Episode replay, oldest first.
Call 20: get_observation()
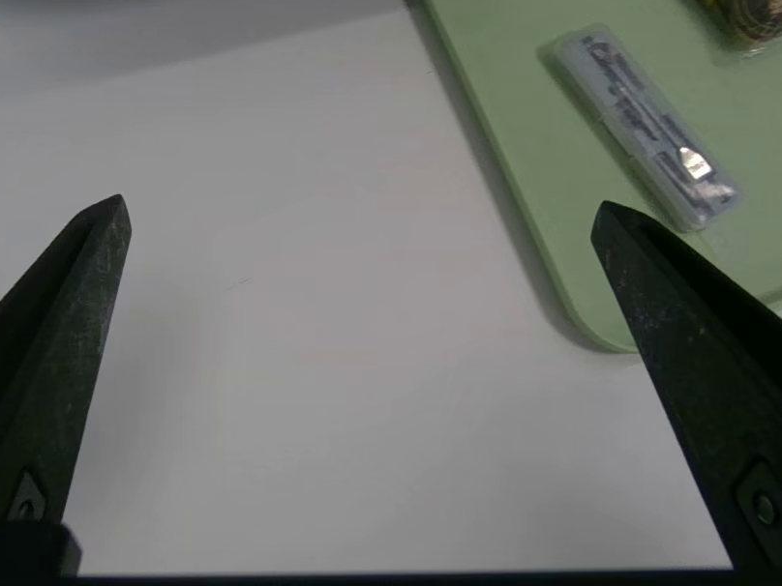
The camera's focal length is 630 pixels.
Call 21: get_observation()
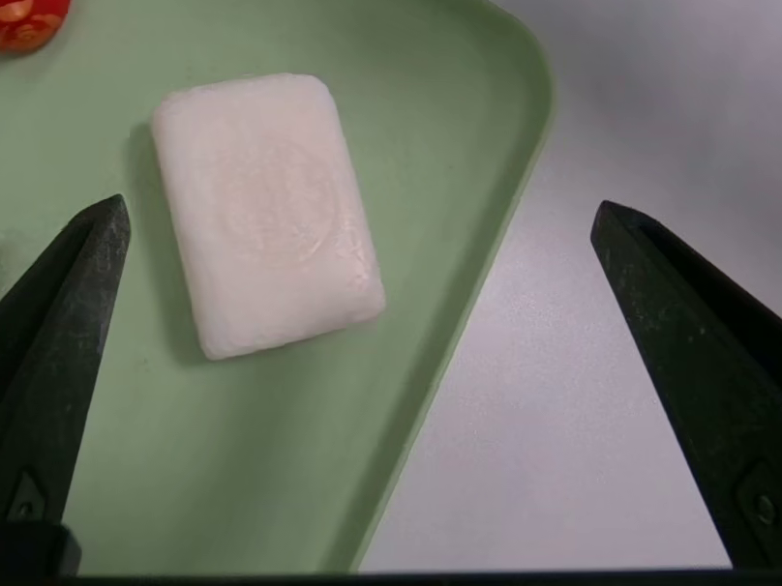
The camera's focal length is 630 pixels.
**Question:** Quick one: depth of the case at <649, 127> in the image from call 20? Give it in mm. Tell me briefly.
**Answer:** 332 mm.

